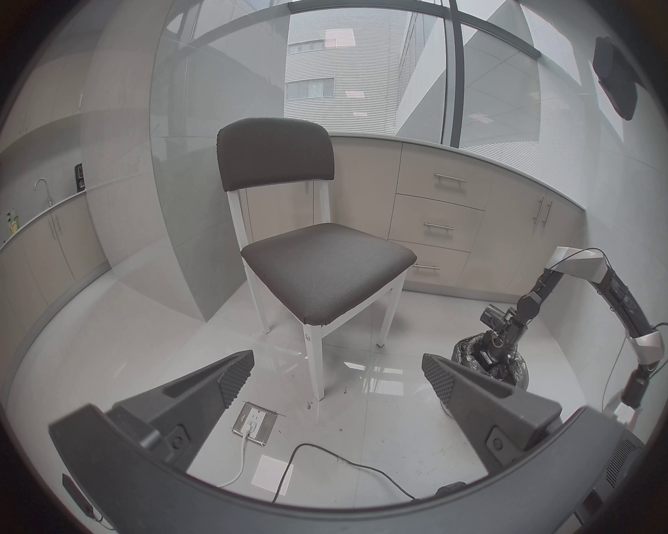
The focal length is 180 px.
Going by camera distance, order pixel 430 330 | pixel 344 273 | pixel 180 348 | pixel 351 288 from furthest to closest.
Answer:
pixel 430 330
pixel 180 348
pixel 344 273
pixel 351 288

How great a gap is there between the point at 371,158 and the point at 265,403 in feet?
3.324

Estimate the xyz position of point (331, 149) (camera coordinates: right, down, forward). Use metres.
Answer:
(-0.012, -0.419, 0.571)

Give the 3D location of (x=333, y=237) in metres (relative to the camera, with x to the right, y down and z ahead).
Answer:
(-0.002, -0.086, 0.531)

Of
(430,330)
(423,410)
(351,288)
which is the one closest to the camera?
(351,288)

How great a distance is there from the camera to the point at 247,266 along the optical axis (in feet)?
1.754

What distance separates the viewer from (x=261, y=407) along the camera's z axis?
1.539ft

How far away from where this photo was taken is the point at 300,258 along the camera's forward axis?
42.1 centimetres

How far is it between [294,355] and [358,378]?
26.6 centimetres

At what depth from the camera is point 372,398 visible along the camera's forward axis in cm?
52.3

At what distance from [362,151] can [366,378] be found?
90.3cm

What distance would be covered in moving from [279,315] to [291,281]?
56.9 centimetres

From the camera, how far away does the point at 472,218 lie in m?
0.708

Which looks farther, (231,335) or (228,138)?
(231,335)

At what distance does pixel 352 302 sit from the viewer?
1.044 feet

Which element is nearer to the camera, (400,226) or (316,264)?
(316,264)

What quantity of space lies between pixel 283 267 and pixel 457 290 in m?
1.070

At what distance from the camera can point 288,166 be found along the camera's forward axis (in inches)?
19.29

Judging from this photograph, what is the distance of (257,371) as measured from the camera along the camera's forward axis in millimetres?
583

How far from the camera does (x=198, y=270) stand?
67.1 cm

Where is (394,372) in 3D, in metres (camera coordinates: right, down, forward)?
(0.230, 0.407, 0.611)

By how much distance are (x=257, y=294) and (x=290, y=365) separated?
0.979 ft

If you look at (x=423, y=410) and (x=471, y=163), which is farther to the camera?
(x=471, y=163)
